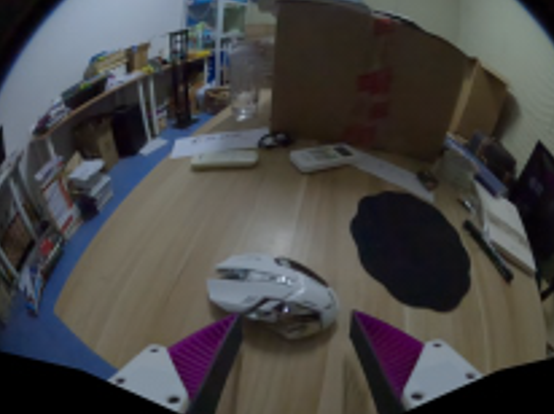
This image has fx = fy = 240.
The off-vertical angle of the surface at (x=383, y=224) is 89°.
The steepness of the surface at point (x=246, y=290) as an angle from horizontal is 21°.
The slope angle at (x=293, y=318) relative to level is 52°.
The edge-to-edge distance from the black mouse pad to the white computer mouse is 7.4 cm.
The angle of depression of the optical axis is 42°.
